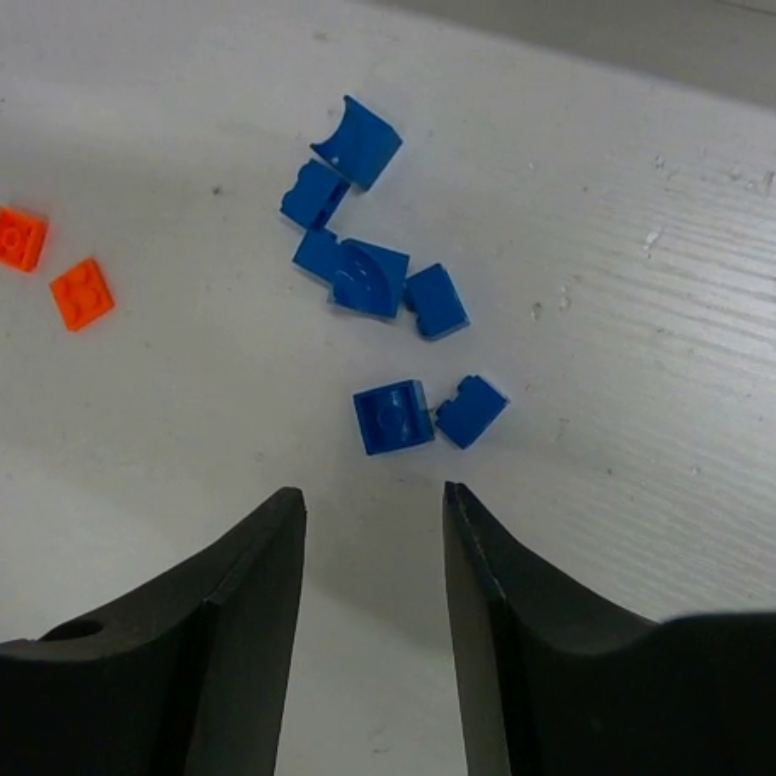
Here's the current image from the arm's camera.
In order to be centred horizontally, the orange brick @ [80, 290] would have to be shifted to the right.
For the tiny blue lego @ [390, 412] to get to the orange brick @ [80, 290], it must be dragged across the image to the left.
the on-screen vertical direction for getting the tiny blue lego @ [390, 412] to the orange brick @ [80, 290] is up
